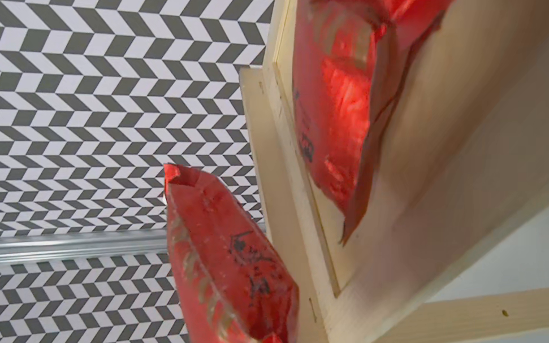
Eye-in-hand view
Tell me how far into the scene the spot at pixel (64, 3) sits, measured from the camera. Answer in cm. Around 36.8 cm
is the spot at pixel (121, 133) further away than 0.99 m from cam No
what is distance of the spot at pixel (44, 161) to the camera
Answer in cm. Around 51.9 cm
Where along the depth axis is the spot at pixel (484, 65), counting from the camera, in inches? Around 3.4 in
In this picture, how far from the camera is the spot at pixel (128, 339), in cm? Around 59.7 cm
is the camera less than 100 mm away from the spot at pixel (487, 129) Yes
